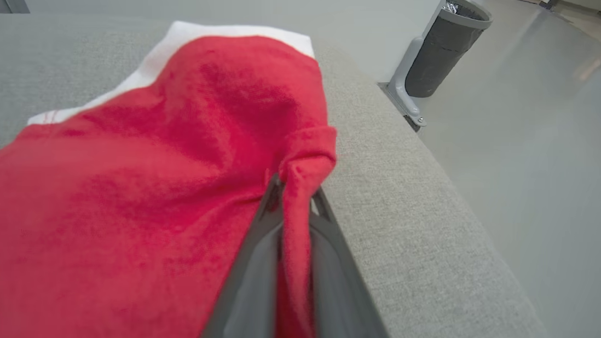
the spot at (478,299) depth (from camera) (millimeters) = 186
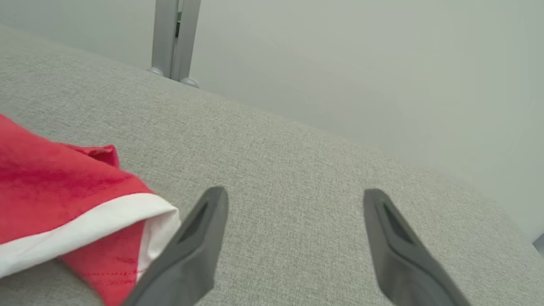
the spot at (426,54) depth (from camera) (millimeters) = 634
